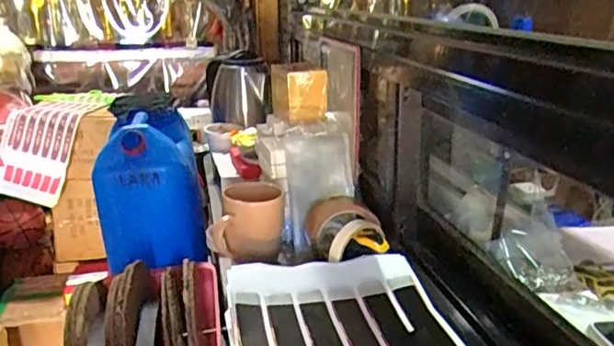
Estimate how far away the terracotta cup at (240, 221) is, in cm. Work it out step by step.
Edges: (245, 181), (245, 262)
Real size ≈ 10.6 cm
Size in pixels = 262 - 181 = 81 px
Focal length ≈ 550 px
Distance = focal length * real size / size in pixels = 550 * 10.6 / 81 = 72.0 cm
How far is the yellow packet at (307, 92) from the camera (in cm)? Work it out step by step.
Edges: (307, 70), (307, 122)
Real size ≈ 7.7 cm
Size in pixels = 122 - 70 = 52 px
Distance = focal length * real size / size in pixels = 550 * 7.7 / 52 = 81.4 cm
